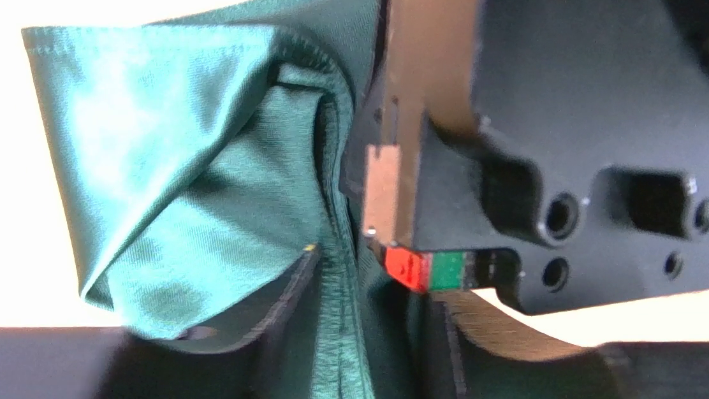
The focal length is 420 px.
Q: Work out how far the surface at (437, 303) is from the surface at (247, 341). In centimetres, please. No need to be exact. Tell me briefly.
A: roughly 5 cm
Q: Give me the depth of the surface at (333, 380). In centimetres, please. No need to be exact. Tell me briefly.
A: Roughly 14 cm from the viewpoint.
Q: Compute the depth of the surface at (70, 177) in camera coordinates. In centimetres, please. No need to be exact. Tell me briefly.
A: About 14 cm from the camera.
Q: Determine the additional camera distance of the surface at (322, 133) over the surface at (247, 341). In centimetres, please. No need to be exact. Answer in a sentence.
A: It's 8 cm deeper.
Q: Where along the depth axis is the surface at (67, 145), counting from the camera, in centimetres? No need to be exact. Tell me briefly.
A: About 14 cm.
